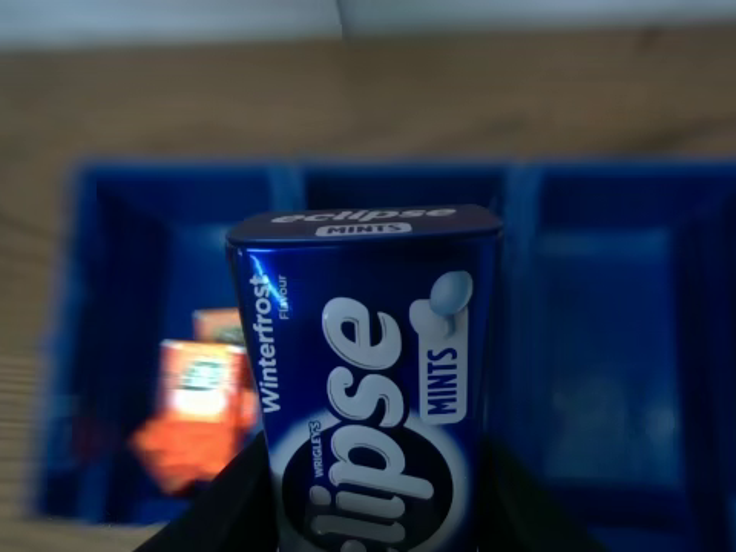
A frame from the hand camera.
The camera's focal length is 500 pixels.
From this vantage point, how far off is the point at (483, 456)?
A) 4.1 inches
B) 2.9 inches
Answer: B
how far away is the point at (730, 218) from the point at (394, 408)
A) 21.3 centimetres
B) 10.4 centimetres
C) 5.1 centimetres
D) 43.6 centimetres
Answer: A
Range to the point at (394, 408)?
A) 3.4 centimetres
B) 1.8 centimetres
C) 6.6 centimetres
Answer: C
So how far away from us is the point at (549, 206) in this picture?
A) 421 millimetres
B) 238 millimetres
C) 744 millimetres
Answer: B
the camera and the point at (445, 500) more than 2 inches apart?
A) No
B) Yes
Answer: B
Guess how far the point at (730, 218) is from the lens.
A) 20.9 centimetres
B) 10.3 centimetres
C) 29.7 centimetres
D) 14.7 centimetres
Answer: A
